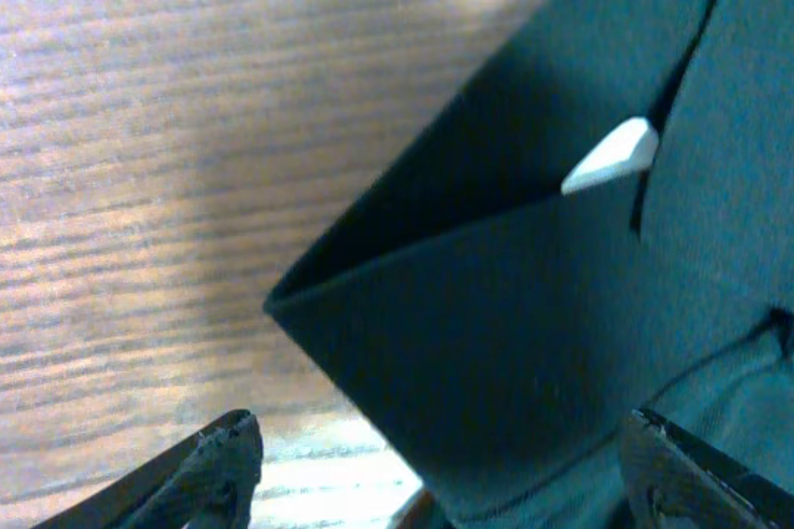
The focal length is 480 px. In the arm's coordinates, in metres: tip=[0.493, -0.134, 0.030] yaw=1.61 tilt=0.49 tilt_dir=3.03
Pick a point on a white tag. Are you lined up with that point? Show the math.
White tag: pixel (612, 155)
Spot straight below the gripper: (434, 410)
Offset right in the image ≈ 0.048 m
Offset up in the image ≈ 0.065 m
Image right, in the arm's axes = (cos(yaw), sin(yaw)) = (cos(1.61), sin(1.61)) = (-0.039, 0.999)
Image up, in the arm's axes = (-sin(yaw), cos(yaw)) = (-0.999, -0.039)
Move = offset right × image right + offset up × image up = 0.048 × (-0.039, 0.999) + 0.065 × (-0.999, -0.039) = (-0.067, 0.045) m
New position = tip + move = (0.493, -0.134) + (-0.067, 0.045) = (0.426, -0.089) m
Length of the move = √((-0.067)² + 0.045²) = 0.081 m
Lined up (within 0.02 m)? 0.081 ≥ 0.02, so no
